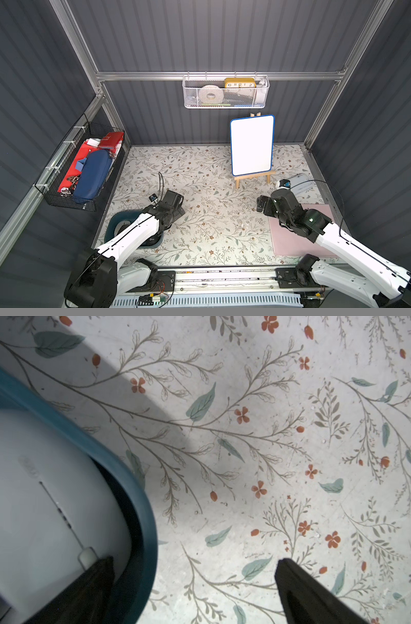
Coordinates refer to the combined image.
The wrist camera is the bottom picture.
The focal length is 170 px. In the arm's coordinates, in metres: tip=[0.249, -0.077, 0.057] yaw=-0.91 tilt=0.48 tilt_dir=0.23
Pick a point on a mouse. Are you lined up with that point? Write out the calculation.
Mouse: at (25, 489)
Where the gripper would land: (179, 533)
Offset right in the picture ≈ -0.072 m
Offset up in the picture ≈ 0.044 m
Picture right, in the arm's axes = (cos(yaw), sin(yaw)) = (cos(-0.91), sin(-0.91)) = (0.614, -0.790)
Picture up, in the arm's axes = (-sin(yaw), cos(yaw)) = (0.790, 0.614)
Move = offset right · picture right + offset up · picture up = -0.072 · (0.614, -0.790) + 0.044 · (0.790, 0.614) = (-0.009, 0.084) m
Goal = tip + move = (0.249, -0.077) + (-0.009, 0.084) = (0.240, 0.007) m
Distance to move = √((-0.009)² + 0.084²) = 0.084 m
Lined up (within 0.02 m)? 0.084 ≥ 0.02, so no
